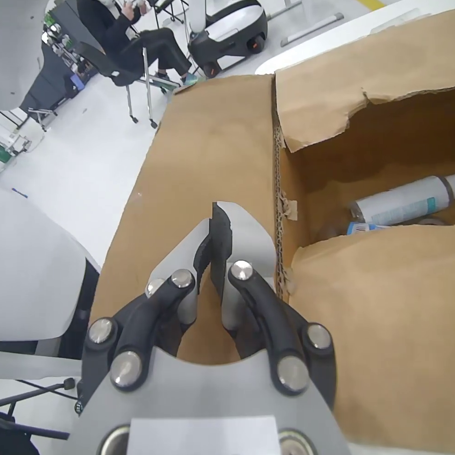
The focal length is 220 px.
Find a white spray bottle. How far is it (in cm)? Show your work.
Pixel: (410, 199)
Edge pixels: (413, 181), (424, 216)
Size in pixels = sqrt((424 - 413)^2 + (216 - 181)^2) = 37 px
True size: about 3.9 cm
Distance = focal length * true size / size in pixels = 220 * 3.9 / 37 = 23.2 cm
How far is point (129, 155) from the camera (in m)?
2.084
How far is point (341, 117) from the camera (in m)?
0.170
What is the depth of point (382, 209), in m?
0.235
